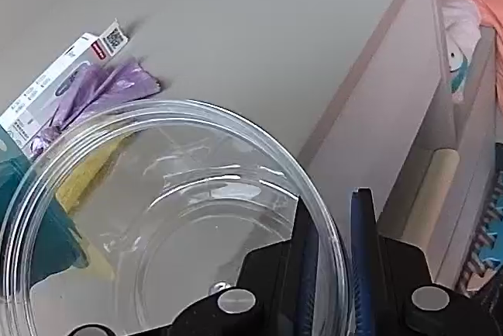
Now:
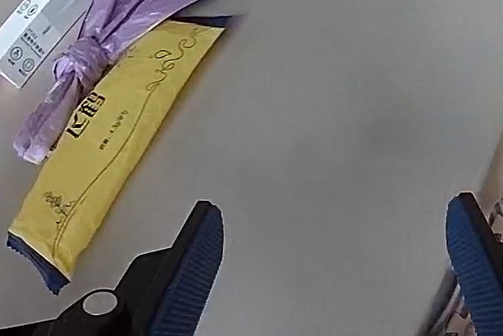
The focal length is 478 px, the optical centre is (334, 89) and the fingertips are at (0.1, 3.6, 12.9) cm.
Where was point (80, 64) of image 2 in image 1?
[47, 144]
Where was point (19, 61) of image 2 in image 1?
[12, 141]
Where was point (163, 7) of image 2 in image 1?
[102, 109]
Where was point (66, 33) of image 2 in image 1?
[44, 124]
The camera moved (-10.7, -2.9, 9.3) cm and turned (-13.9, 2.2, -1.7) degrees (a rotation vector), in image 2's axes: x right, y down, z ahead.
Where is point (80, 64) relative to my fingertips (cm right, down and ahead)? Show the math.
Same point in image 1: (47, 144)
Lens distortion: too large to triangulate
Estimated depth ≈ 21.9 cm
Right of the camera ≈ -13.0 cm
Down from the camera ≈ -1.3 cm
From the fingertips = (right, down, depth) - fingertips = (-13.0, -1.3, 21.9) - (0.1, 3.6, 12.9) = (-13.1, -4.9, 9.0) cm
Between the fingers? no
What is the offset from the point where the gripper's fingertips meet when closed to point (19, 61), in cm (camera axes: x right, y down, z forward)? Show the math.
Same point in image 1: (12, 141)
Lens distortion: too large to triangulate
Estimated depth ≈ 24.2 cm
Right of the camera ≈ -19.0 cm
Down from the camera ≈ -1.7 cm
From the fingertips = (right, down, depth) - fingertips = (-19.0, -1.7, 24.2) - (0.1, 3.6, 12.9) = (-19.1, -5.3, 11.3) cm
Between the fingers? no
